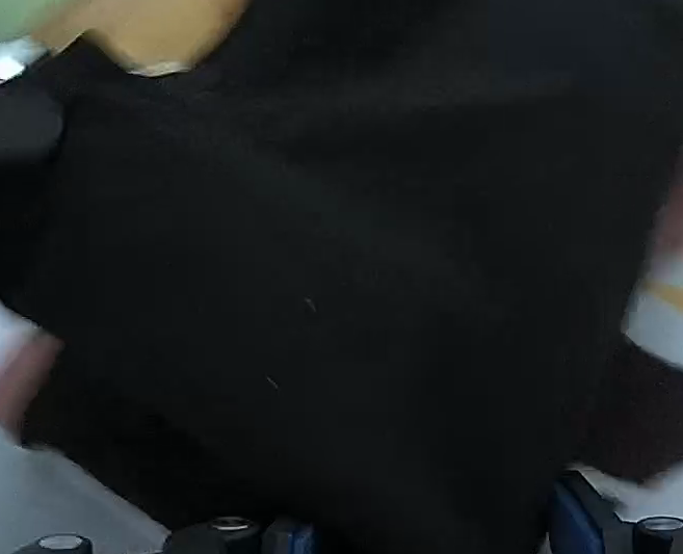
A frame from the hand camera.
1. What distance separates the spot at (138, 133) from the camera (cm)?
Looks like 21.8 cm.
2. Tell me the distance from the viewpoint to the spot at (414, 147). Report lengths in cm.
Maybe 20.0 cm.
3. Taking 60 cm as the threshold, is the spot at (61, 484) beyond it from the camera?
no
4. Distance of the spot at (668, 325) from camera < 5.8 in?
no
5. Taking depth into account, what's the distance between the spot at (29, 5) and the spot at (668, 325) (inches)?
About 35.7 in apart.
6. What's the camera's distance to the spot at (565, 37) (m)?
About 0.226 m from the camera.
